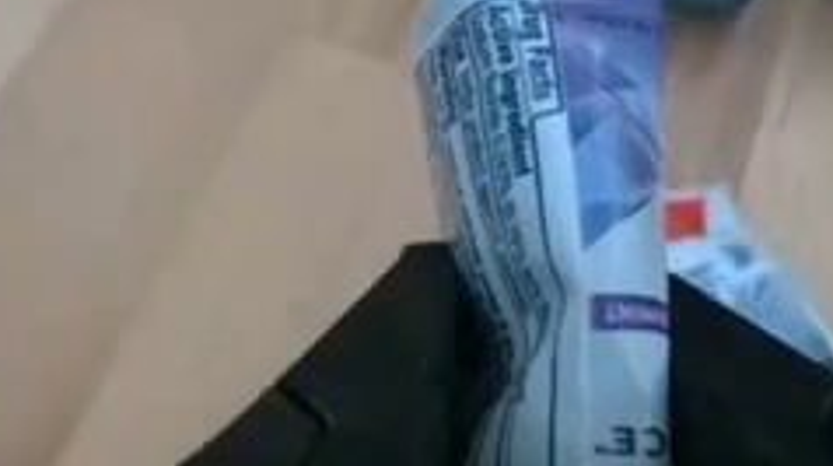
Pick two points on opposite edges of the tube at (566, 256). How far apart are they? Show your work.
Real span ≈ 1.5 cm
Edges: (458, 260), (664, 254)
Apparent span = √((664 - 458)² + (260 - 254)²) = 206 px
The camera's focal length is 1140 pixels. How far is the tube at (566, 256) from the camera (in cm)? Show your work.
Distance from the camera = focal length × real span / apparent span = 1140 × 1.5 / 206 = 8.3 cm
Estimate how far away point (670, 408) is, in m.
0.077
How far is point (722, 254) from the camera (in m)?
0.195
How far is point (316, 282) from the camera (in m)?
0.206
